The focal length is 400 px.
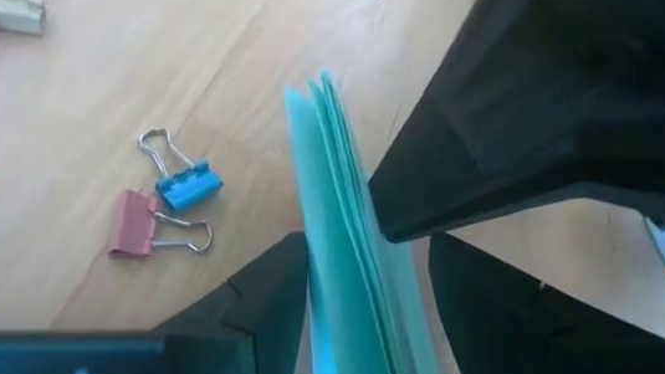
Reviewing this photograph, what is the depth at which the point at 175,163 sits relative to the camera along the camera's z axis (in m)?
0.111

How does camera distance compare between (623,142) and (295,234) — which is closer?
(623,142)

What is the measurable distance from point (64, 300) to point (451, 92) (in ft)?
0.327

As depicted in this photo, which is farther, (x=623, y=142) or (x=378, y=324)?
(x=378, y=324)

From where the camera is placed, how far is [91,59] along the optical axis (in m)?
0.109

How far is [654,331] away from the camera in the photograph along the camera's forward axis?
0.202 metres

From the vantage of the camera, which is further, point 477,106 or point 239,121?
point 239,121

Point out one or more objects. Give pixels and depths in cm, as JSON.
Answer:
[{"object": "pink clip", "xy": [132, 226], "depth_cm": 9.6}, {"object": "blue clip", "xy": [188, 189], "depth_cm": 10.5}]

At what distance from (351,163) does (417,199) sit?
0.075 feet

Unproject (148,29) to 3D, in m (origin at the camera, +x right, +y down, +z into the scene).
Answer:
(-0.057, -0.049, 0.122)

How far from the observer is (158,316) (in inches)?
3.69

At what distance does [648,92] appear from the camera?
2.87 inches

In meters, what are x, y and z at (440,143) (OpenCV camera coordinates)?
(0.026, -0.011, 0.099)

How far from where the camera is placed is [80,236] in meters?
0.091

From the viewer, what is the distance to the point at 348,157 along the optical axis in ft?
0.380

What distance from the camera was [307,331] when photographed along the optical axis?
10.8cm

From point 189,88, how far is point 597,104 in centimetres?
10.5

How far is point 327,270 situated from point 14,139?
82 mm
